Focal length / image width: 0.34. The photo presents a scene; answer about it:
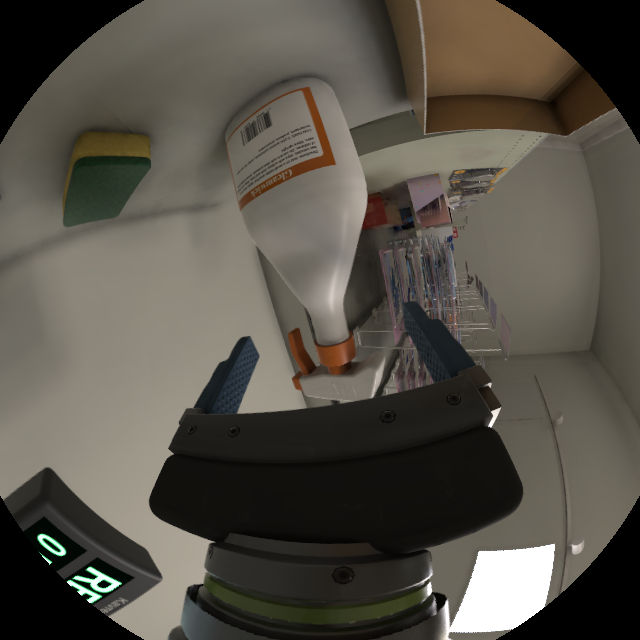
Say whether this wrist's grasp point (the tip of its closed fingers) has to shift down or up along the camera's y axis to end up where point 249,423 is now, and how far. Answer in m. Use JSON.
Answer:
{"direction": "down", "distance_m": 0.027}

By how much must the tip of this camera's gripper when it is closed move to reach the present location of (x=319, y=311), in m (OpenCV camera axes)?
(-0.005, -0.015, 0.008)

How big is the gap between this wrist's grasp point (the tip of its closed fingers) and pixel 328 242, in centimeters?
6.1

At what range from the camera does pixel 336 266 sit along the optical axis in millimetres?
142

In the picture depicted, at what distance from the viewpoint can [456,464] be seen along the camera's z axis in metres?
0.037

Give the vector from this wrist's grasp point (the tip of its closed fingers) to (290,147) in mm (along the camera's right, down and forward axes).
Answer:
(-23, -116, -47)

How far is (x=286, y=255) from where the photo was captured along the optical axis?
0.492 ft

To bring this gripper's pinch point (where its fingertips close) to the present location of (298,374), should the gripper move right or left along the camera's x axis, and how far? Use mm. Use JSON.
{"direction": "left", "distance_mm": 27}

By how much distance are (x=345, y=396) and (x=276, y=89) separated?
0.831 ft

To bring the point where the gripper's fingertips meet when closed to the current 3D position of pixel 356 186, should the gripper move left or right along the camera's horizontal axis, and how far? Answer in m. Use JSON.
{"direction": "right", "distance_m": 0.018}

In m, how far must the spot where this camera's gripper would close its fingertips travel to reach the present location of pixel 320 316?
0.015

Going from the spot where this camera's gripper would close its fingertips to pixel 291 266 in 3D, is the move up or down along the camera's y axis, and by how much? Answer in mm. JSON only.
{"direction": "up", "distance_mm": 46}

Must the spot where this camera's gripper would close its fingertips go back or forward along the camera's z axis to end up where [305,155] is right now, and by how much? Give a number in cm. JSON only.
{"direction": "back", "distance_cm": 4.7}

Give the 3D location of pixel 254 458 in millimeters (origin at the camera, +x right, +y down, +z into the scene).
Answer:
(-19, 41, 54)

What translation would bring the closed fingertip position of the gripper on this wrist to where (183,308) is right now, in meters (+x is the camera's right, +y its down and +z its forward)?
(-0.212, -0.026, 0.135)

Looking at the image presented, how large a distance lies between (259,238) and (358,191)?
79mm

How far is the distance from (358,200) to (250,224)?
3.22 inches

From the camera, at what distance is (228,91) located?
83 mm

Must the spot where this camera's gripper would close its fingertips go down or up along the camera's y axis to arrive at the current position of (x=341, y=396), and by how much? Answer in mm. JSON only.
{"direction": "down", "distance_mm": 60}

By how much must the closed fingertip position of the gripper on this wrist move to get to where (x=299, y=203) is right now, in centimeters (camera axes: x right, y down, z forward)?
(-1.7, -8.0, -3.2)
